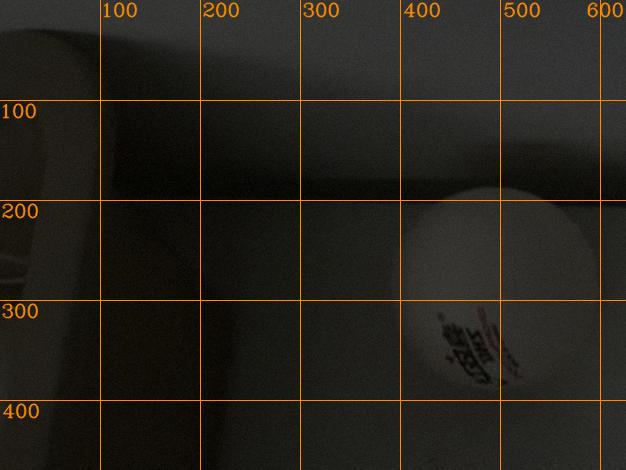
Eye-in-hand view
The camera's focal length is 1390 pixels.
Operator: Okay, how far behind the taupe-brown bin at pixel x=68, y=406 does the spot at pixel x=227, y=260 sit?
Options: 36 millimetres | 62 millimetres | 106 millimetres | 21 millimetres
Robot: 106 millimetres
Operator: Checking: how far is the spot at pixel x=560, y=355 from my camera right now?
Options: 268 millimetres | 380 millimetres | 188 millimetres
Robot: 268 millimetres
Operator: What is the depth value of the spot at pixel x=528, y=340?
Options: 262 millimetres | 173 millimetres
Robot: 262 millimetres
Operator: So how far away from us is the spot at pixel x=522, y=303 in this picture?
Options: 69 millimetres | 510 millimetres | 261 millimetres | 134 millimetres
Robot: 261 millimetres
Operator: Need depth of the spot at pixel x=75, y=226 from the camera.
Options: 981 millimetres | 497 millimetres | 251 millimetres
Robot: 251 millimetres
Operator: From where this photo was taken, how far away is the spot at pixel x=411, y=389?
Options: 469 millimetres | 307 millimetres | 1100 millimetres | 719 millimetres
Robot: 307 millimetres
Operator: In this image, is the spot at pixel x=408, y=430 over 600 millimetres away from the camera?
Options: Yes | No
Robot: No
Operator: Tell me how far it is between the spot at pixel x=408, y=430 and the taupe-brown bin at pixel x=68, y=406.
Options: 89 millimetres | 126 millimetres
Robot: 89 millimetres
